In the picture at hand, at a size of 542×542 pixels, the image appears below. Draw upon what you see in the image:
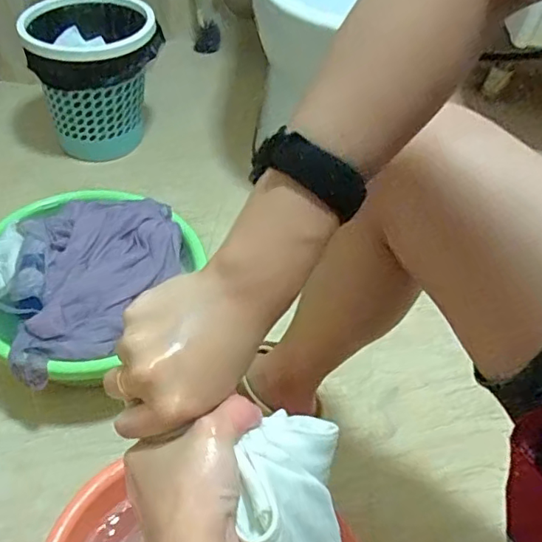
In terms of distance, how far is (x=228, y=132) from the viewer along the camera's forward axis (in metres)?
1.33

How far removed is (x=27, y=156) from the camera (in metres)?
1.18

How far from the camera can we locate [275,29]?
47.25 inches

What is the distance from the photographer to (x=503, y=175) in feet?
4.57

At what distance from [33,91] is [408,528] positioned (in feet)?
4.03

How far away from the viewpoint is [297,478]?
0.32m

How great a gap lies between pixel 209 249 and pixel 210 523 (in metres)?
0.82

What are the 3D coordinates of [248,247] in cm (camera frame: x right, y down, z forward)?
(-1.5, -1.3, 31.7)

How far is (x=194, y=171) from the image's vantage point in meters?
1.25

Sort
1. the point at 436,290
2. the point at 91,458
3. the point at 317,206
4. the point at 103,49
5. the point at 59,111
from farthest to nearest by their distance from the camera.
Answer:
the point at 436,290
the point at 59,111
the point at 103,49
the point at 91,458
the point at 317,206

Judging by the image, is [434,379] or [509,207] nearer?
[434,379]

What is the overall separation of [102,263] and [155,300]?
50.9 cm

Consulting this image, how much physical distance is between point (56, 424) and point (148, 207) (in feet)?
1.21

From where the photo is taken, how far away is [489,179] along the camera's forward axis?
1.39 meters

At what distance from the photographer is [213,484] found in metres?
0.28

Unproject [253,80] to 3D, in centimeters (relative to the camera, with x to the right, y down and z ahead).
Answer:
(-5.5, -47.6, 138.8)

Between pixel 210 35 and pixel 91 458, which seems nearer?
pixel 91 458

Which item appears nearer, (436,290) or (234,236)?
(234,236)

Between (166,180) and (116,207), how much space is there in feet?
1.19

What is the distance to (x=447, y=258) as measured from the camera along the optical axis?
141.8cm

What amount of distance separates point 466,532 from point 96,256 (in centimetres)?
62.6

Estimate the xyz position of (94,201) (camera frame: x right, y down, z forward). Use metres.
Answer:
(-0.290, -0.114, 0.853)

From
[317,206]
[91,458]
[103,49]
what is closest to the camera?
[317,206]
